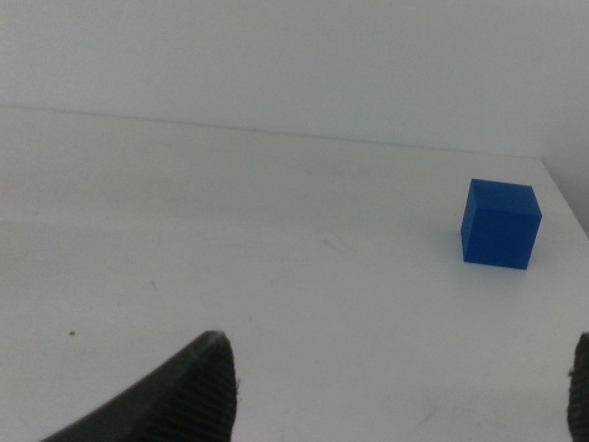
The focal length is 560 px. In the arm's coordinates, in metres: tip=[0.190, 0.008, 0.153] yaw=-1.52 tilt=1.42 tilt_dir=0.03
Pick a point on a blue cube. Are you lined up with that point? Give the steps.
Blue cube: at (500, 222)
Where the gripper would land if lowered vertically: below the picture
Offset right in the picture ~ 0.104 m
Offset up in the picture ~ 0.288 m
Picture right, in the arm's axes = (cos(yaw), sin(yaw)) = (cos(-1.52), sin(-1.52)) = (0.051, -0.999)
Picture up, in the arm's axes = (-sin(yaw), cos(yaw)) = (0.999, 0.051)
Move = offset right * picture right + offset up * picture up = 0.104 * (0.051, -0.999) + 0.288 * (0.999, 0.051) = (0.293, -0.089) m
Goal = tip + move = (0.190, 0.008) + (0.293, -0.089) = (0.483, -0.081) m
Length of the move = sqrt(0.293**2 + (-0.089)**2) = 0.306 m
Lined up (within 0.02 m)? 0.306 >= 0.02, so no
